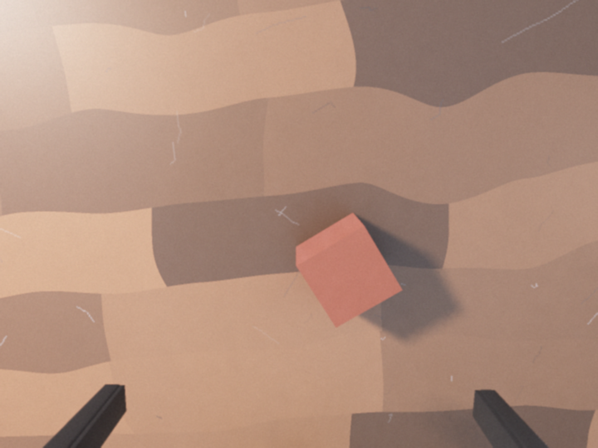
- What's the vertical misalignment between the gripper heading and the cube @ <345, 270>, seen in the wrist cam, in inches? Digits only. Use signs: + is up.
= 0.7
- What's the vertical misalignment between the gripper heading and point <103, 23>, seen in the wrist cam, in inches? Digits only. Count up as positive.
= 5.8
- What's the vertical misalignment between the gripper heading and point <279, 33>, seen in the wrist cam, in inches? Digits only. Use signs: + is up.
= 5.6
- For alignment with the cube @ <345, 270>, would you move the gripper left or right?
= right
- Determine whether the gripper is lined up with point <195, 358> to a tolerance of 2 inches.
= nope
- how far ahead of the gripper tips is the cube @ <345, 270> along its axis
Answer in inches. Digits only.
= 3.3
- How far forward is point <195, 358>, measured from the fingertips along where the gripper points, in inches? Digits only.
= 4.9
